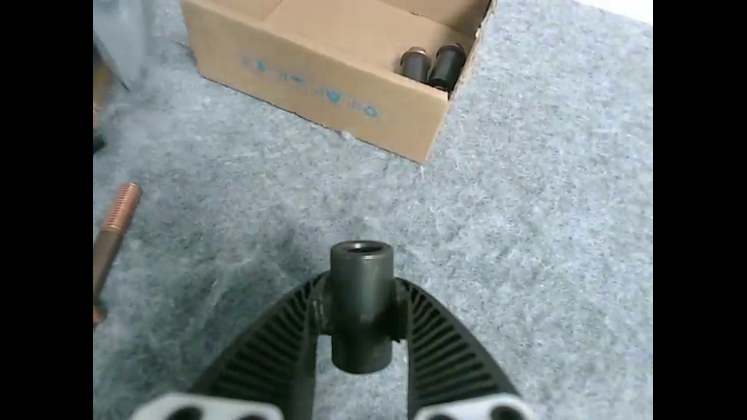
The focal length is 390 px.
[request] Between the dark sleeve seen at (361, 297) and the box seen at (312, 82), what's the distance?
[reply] 14.4 centimetres.
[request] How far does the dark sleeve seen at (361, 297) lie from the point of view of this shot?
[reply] 11.0 centimetres.
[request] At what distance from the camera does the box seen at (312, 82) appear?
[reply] 21.4 centimetres.
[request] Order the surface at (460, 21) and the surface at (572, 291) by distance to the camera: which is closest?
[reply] The surface at (572, 291).
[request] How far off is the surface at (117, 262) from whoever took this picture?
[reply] 17.7 centimetres.
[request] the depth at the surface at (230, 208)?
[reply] 20.0 centimetres.
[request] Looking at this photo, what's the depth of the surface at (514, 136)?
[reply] 26.0 centimetres.
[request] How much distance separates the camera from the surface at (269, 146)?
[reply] 22.5 centimetres.
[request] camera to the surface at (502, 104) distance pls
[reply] 27.6 centimetres.
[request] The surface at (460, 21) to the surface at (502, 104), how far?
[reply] 8.3 centimetres.
